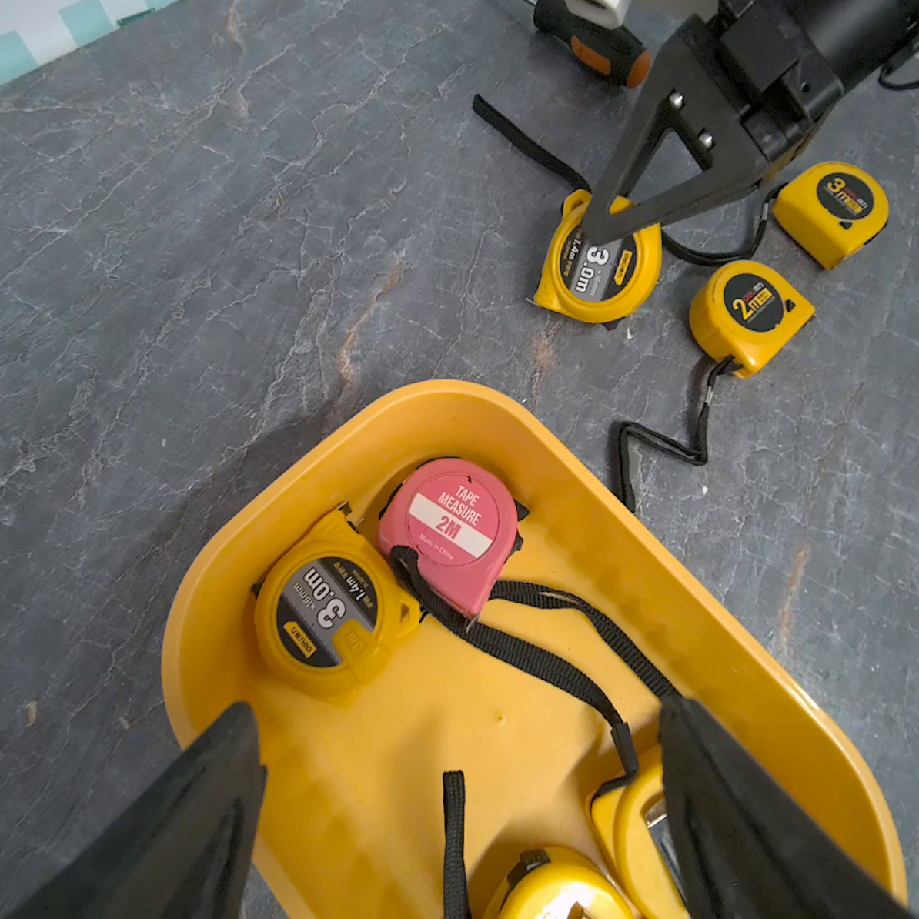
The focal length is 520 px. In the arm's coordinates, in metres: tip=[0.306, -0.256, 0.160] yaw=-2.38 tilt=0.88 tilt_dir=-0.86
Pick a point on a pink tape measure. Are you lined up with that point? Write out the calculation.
Pink tape measure: pixel (455, 512)
Spot straight below the gripper: (434, 702)
Gap right in the image ≈ 0.007 m
Gap up in the image ≈ 0.073 m
Image right, in the arm's axes = (cos(yaw), sin(yaw)) = (cos(-2.38), sin(-2.38)) = (-0.724, -0.690)
Image up, in the arm's axes = (-sin(yaw), cos(yaw)) = (0.690, -0.724)
Move = gap right × image right + gap up × image up = 0.007 × (-0.724, -0.690) + 0.073 × (0.690, -0.724) = (0.045, -0.058) m
Target = tip + move = (0.306, -0.256) + (0.045, -0.058) = (0.351, -0.314) m
Distance to move = √(0.045² + (-0.058)²) = 0.073 m
Lined up (within 0.02 m)? 0.073 ≥ 0.02, so no
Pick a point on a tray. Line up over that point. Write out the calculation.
Tray: pixel (347, 856)
Spot straight below the gripper: (434, 702)
Gap right in the image ≈ -0.032 m
Gap up in the image ≈ -0.047 m
Image right, in the arm's axes = (cos(yaw), sin(yaw)) = (cos(-2.38), sin(-2.38)) = (-0.724, -0.690)
Image up, in the arm's axes = (-sin(yaw), cos(yaw)) = (0.690, -0.724)
Move = gap right × image right + gap up × image up = -0.032 × (-0.724, -0.690) + (-0.047) × (0.690, -0.724) = (-0.009, 0.056) m
Target = tip + move = (0.306, -0.256) + (-0.009, 0.056) = (0.297, -0.200) m
Distance to move = √((-0.009)² + 0.056²) = 0.057 m
Lined up before moving (within 0.02 m)? 0.057 ≥ 0.02, so no
